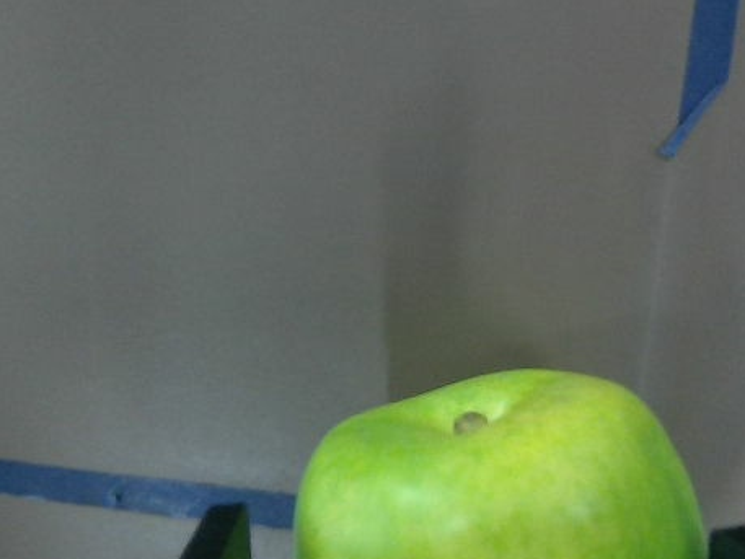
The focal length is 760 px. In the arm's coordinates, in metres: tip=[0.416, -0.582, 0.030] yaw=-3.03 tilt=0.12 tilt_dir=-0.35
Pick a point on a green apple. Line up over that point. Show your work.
Green apple: at (504, 504)
Going straight down, the gripper lands at: (474, 517)
Error right in the picture ≈ 0.007 m
Error up in the picture ≈ 0.014 m
Picture right, in the arm's axes = (cos(yaw), sin(yaw)) = (cos(-3.03), sin(-3.03)) = (-0.994, -0.111)
Picture up, in the arm's axes = (-sin(yaw), cos(yaw)) = (0.111, -0.994)
Move = error right · picture right + error up · picture up = 0.007 · (-0.994, -0.111) + 0.014 · (0.111, -0.994) = (-0.005, -0.015) m
New position = tip + move = (0.416, -0.582) + (-0.005, -0.015) = (0.411, -0.597) m
Length of the move = √((-0.005)² + (-0.015)²) = 0.016 m
Lined up before the move (within 0.02 m)? 0.016 < 0.02, so yes
